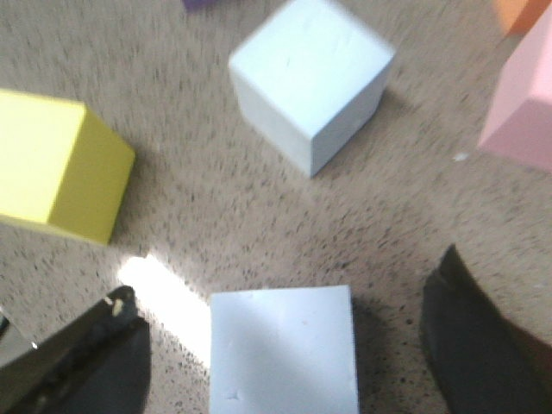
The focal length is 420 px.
Sideways move to line up with the paler block near (65,166), please. In inches, please.
Answer:
Left 4.0 inches.
if the hand moves 7 inches straight ahead, does it still fall short of the paler block near (65,166)
Answer:
No.
Tell me the up/down offset of the paler block near (65,166) relative to the end effector's line of sight in the wrist image. In inches, please.
Answer:
Up 0.5 inches.
